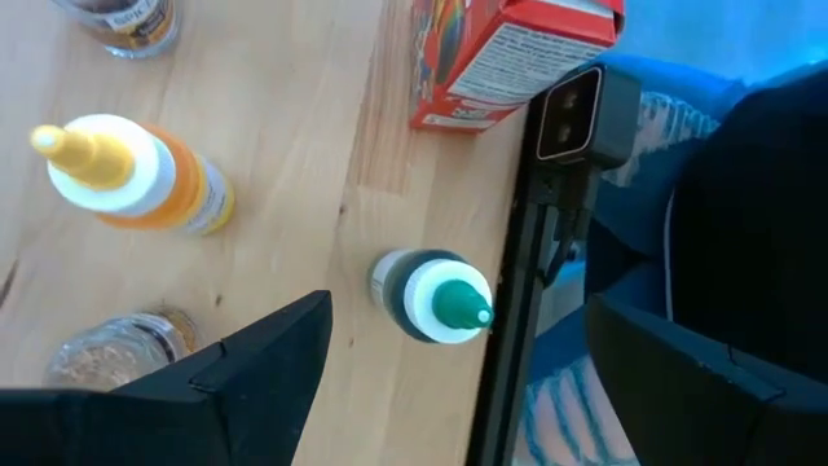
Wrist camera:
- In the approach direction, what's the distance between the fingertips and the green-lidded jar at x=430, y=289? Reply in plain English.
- Moving straight along its axis, the tool tip reaches the level of the green-lidded jar at x=430, y=289 after 0.026 m.
